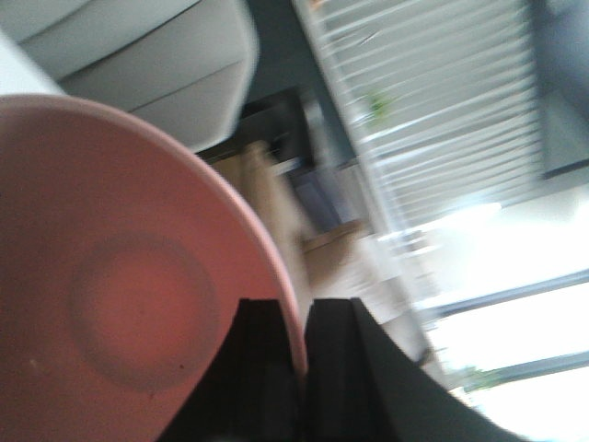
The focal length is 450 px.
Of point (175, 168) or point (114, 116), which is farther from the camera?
point (175, 168)

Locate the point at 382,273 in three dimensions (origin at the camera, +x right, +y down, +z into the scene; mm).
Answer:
(327, 230, 1636)

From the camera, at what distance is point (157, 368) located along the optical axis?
158 millimetres

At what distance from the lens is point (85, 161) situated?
0.427 ft

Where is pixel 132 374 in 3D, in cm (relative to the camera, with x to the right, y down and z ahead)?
(-5.5, 5.7, 15.8)

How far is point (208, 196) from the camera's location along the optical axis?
12.8cm

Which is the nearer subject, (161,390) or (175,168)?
(175,168)

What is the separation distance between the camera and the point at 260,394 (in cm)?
7.8

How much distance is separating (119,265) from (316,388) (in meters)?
0.100

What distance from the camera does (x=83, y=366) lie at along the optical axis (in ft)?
0.517

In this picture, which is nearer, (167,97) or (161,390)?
(161,390)

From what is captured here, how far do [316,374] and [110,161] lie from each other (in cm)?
8.4

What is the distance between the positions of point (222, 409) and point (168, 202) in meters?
0.078

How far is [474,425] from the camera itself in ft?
0.219

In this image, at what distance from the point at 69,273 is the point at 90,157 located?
5.0cm

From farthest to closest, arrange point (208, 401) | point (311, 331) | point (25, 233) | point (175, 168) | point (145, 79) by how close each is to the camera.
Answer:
point (145, 79)
point (25, 233)
point (175, 168)
point (311, 331)
point (208, 401)

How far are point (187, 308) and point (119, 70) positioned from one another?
37.73 inches

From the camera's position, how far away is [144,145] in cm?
12.1

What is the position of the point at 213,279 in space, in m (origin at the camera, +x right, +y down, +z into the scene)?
(-0.026, 0.023, 0.149)

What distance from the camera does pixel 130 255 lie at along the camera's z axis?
0.156 meters

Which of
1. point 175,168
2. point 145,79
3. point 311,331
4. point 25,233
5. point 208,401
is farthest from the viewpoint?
point 145,79

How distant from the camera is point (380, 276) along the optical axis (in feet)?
5.363
